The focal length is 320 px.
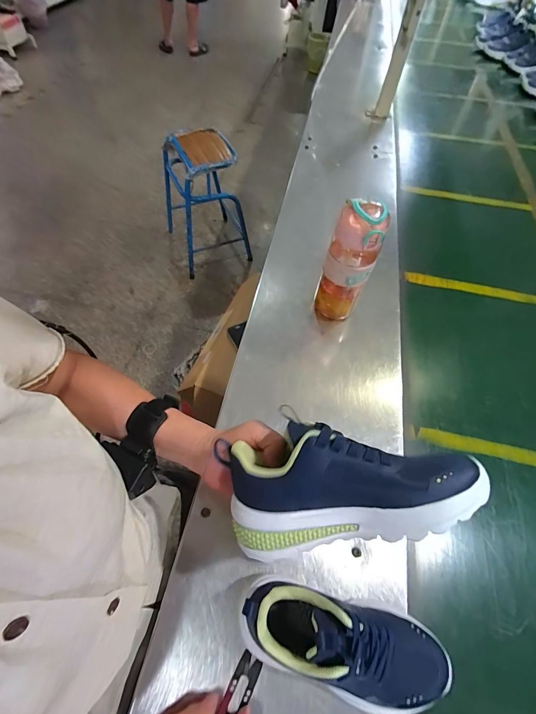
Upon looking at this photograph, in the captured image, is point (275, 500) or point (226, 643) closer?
point (275, 500)

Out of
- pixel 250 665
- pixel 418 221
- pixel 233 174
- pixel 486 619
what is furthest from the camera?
pixel 233 174

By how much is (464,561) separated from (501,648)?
87mm

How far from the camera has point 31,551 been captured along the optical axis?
183 mm

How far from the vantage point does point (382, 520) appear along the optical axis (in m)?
0.245

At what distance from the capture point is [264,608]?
0.899 ft

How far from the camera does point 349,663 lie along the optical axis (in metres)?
0.259

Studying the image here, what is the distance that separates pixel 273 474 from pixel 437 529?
0.403 feet

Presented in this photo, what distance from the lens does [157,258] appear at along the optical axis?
5.067 ft

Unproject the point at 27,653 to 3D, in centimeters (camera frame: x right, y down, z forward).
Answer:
(-14.2, 17.5, 17.7)

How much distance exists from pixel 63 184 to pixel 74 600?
228.6 centimetres

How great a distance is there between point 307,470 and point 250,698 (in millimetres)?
249

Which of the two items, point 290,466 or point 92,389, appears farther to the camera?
point 92,389

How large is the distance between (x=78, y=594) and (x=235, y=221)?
1.531m

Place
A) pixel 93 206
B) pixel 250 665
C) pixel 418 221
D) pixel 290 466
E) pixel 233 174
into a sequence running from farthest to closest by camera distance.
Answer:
pixel 233 174 → pixel 93 206 → pixel 418 221 → pixel 250 665 → pixel 290 466

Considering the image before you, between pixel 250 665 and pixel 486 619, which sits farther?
pixel 486 619

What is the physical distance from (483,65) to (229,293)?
56.49 inches

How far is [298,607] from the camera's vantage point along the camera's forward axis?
0.328 m

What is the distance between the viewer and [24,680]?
175 millimetres

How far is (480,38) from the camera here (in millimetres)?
1447

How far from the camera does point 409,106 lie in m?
1.180

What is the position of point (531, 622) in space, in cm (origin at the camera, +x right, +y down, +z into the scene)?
(30.9, 31.4, 38.5)

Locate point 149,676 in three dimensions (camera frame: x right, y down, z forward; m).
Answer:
(-0.122, 0.327, 0.314)
